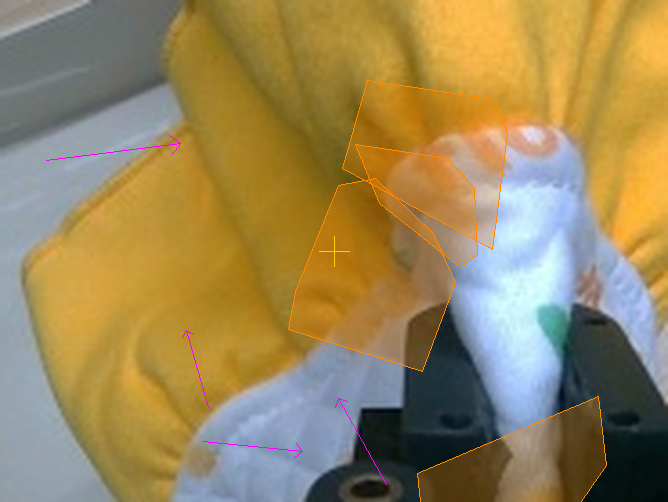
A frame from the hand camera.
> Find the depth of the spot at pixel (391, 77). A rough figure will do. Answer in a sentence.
The camera sees the spot at pixel (391, 77) at a depth of 4 inches.
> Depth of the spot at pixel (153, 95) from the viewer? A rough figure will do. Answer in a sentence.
The distance from the camera to the spot at pixel (153, 95) is 14 inches.
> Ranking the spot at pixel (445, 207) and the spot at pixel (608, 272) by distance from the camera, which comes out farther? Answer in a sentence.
Given the spot at pixel (445, 207) and the spot at pixel (608, 272), the farther one from the lens is the spot at pixel (608, 272).
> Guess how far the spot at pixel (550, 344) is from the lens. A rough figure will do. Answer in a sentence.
The spot at pixel (550, 344) is at a depth of 3 inches.
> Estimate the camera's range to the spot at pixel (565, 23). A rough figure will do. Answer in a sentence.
The distance between the lens and the spot at pixel (565, 23) is 4 inches.
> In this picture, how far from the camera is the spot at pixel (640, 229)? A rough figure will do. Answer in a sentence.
The depth of the spot at pixel (640, 229) is 5 inches.
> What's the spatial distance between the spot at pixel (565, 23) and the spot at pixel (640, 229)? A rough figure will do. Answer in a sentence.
The distance separating the spot at pixel (565, 23) and the spot at pixel (640, 229) is roughly 2 inches.
